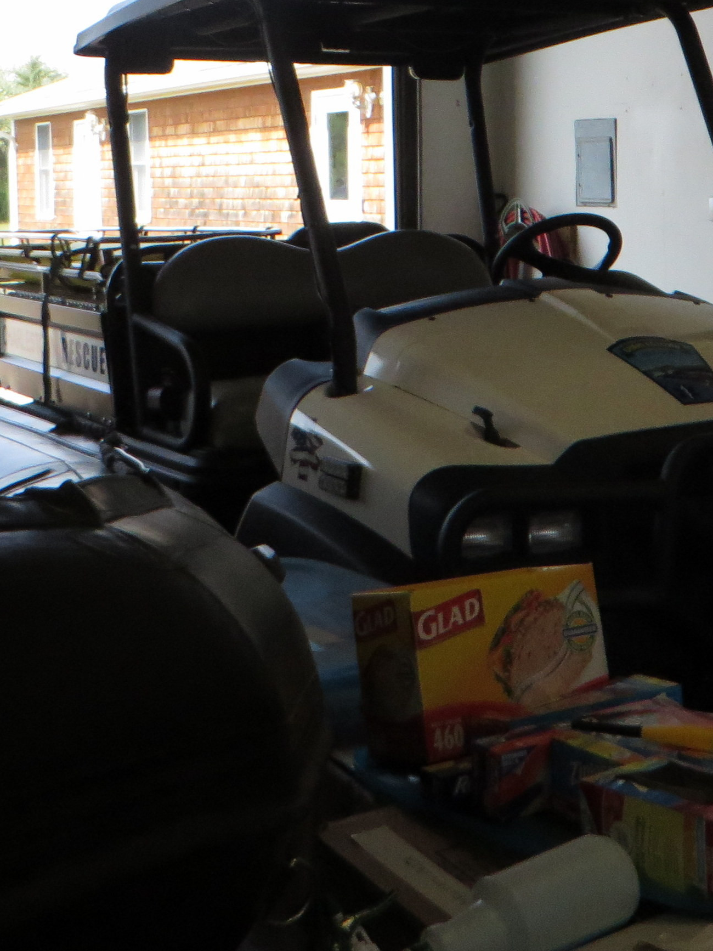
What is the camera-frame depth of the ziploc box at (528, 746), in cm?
170.5
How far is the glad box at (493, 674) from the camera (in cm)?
186.3
